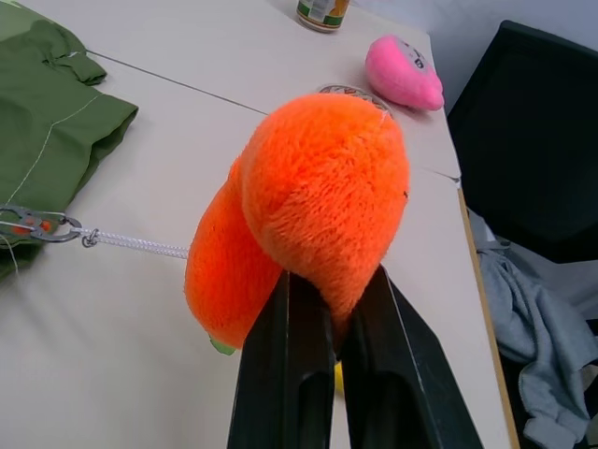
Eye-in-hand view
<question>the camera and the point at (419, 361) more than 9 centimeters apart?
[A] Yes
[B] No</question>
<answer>B</answer>
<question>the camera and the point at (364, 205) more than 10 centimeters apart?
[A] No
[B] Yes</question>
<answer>A</answer>
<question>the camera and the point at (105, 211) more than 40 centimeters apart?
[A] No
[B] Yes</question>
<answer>A</answer>
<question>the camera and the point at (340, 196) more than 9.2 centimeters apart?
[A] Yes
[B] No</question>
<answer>B</answer>
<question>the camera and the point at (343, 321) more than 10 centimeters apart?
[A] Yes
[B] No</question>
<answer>B</answer>
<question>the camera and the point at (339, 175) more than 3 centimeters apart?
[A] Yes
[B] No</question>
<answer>A</answer>
